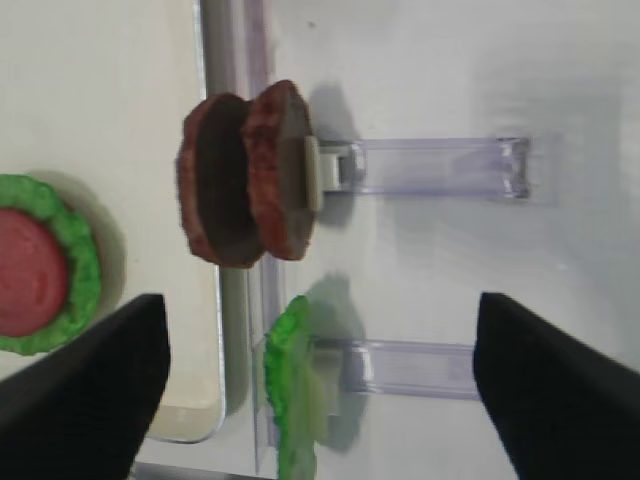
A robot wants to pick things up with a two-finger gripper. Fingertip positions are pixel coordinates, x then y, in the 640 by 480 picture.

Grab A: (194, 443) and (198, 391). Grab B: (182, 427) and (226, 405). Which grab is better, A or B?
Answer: A

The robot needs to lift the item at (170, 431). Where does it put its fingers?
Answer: [[144, 412], [254, 366]]

